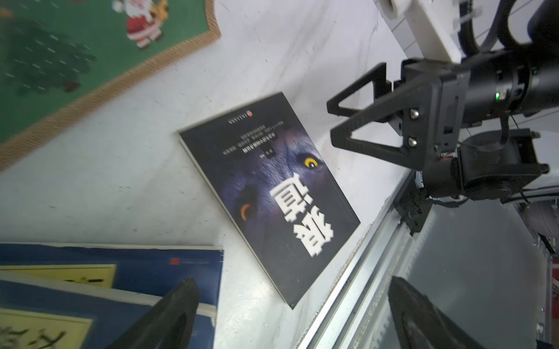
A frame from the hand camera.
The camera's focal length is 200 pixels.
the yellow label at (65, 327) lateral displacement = Left 14.3 centimetres.
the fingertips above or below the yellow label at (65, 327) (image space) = Above.
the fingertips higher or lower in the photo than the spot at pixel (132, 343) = Higher.
